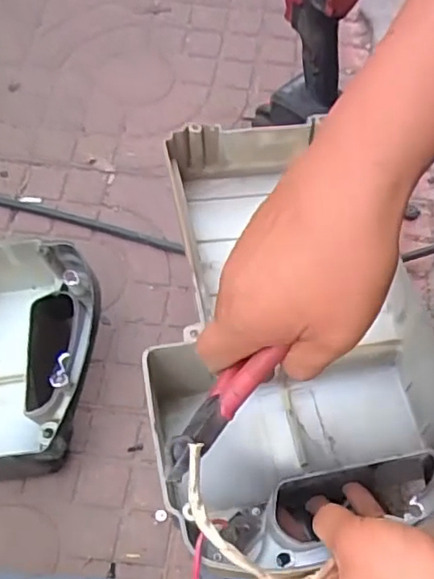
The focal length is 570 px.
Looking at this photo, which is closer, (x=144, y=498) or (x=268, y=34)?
(x=144, y=498)

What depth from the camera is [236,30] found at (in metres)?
0.86

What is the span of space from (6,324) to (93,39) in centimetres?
43.1

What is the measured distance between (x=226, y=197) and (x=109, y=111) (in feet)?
0.93

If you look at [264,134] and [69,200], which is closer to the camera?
[264,134]

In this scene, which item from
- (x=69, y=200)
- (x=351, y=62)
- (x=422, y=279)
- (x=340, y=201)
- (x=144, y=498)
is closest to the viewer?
(x=340, y=201)

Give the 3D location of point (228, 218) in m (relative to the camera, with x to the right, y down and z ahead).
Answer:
(0.013, -0.061, 0.553)

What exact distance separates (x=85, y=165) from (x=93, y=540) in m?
0.44

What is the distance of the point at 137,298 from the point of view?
0.66m

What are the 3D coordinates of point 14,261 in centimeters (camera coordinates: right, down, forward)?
(-19.6, -2.1, 61.6)

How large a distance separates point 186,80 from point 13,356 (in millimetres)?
420

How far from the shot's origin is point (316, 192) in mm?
253

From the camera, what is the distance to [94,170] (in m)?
0.75

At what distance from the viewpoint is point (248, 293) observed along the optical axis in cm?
27.0

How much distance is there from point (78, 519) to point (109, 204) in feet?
1.21

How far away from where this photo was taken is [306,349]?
0.875 feet

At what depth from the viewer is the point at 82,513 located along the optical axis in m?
0.53

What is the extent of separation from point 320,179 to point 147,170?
1.707 ft

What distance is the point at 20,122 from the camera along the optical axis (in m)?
0.80

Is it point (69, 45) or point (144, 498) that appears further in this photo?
point (69, 45)

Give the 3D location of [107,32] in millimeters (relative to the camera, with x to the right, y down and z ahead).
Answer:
(-137, -329, 879)

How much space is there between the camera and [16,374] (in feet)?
1.96

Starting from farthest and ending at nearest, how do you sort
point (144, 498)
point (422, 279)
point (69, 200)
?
point (69, 200) > point (422, 279) > point (144, 498)
